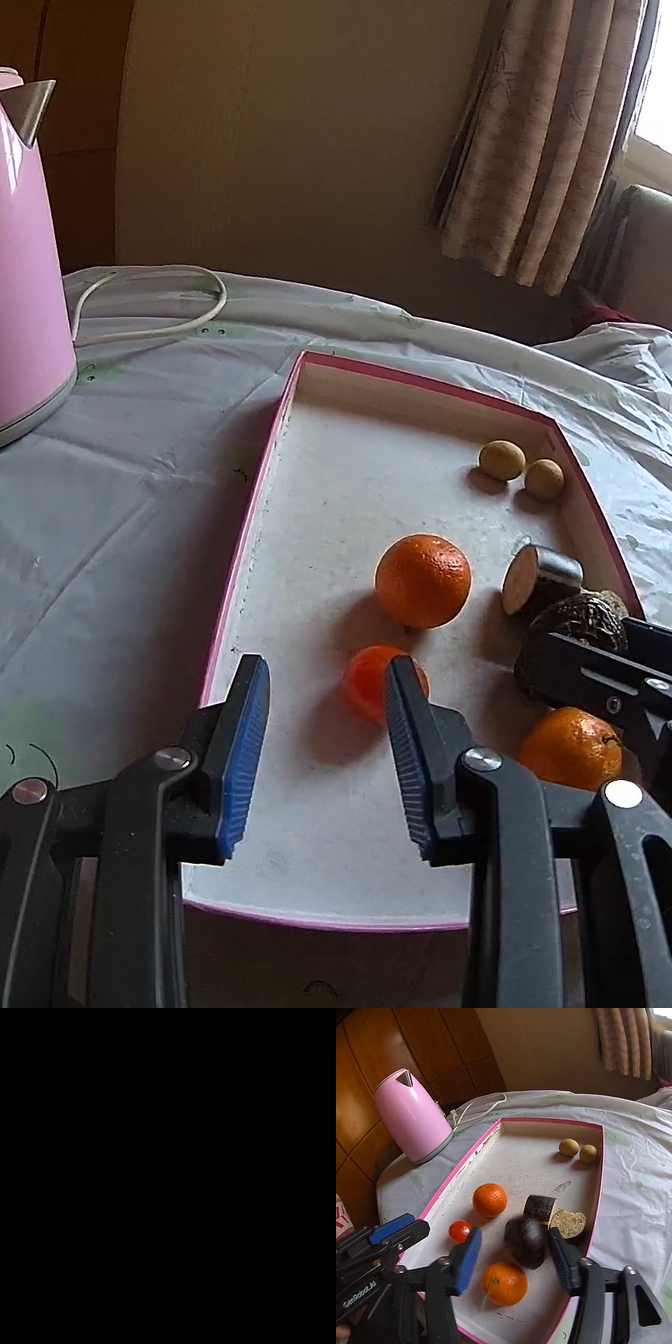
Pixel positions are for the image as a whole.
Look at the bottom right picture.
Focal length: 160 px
nearer the camera? the dark cut cylinder at pixel column 540, row 1208 or the spot at pixel column 615, row 1136 Answer: The dark cut cylinder at pixel column 540, row 1208
Compute the depth of the small red-orange fruit at pixel column 460, row 1231 in camera coordinates. Answer: About 159mm
the camera and the spot at pixel column 402, row 1170 less than 980mm apart? (yes/no) Answer: Yes
Can you tell me which is farther away, the pink kettle at pixel column 411, row 1124 or the dark round fruit at pixel column 525, row 1240? Answer: The pink kettle
